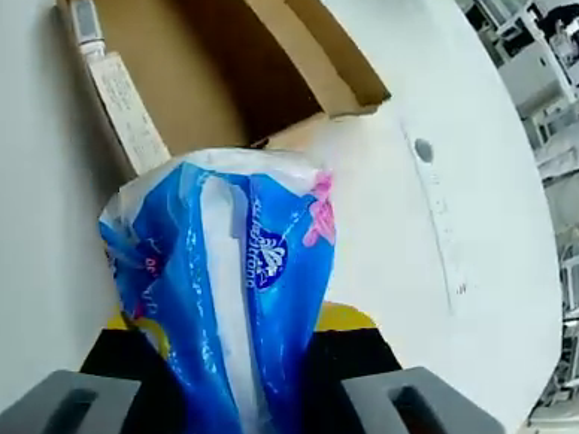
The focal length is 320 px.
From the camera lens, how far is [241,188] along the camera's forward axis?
0.288 feet

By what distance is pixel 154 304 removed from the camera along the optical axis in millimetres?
74

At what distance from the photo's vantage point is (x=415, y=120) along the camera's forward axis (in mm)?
437

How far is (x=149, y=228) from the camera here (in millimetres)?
81

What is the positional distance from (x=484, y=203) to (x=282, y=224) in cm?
52.0

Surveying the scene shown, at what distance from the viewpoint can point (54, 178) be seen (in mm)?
212

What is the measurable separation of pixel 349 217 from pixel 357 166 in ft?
0.21

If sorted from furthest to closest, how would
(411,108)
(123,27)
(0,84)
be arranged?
(411,108) → (123,27) → (0,84)

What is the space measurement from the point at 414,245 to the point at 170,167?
35.1 cm

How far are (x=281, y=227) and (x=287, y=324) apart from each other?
28 mm

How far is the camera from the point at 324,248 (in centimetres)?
10.1

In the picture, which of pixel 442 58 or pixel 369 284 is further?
pixel 442 58

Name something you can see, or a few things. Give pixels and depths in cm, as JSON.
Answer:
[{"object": "blue soft pack", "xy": [217, 318], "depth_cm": 7.2}]

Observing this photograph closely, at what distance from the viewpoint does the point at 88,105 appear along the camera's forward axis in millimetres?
235

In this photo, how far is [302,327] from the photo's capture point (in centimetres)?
8.3

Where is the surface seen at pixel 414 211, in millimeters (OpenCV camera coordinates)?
(162, -3, 387)

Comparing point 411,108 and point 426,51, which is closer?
point 411,108

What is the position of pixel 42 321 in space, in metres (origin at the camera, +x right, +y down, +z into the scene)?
(-0.190, 0.096, 0.187)
